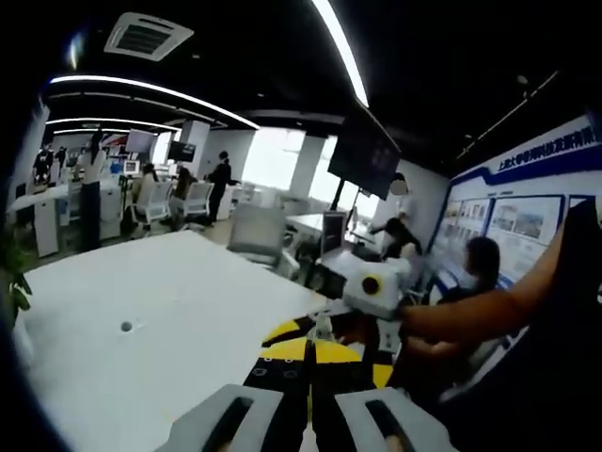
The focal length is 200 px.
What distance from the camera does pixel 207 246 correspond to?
3.165ft

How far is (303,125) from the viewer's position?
14.051ft

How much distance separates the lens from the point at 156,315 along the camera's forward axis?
426 mm

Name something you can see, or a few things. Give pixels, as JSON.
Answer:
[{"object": "poster wall", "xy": [522, 216]}]

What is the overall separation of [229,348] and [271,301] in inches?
11.10

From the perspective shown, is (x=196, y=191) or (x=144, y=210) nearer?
(x=144, y=210)

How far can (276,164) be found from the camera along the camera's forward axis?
15.552 ft

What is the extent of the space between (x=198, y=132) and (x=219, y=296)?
6128 mm

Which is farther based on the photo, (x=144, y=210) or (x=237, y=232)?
(x=144, y=210)

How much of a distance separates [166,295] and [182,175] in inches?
112.04

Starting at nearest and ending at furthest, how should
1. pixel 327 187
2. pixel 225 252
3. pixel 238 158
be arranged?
1. pixel 225 252
2. pixel 327 187
3. pixel 238 158

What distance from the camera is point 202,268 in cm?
75.9

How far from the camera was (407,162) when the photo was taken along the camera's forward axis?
378.2cm

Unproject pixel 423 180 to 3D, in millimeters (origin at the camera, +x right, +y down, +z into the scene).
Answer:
(2468, -1448, 3717)

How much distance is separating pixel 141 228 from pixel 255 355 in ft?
8.78

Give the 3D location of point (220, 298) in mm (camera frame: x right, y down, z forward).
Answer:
(-319, 181, 631)

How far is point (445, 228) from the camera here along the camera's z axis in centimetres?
307.6

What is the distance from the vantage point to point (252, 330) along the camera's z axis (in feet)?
1.77
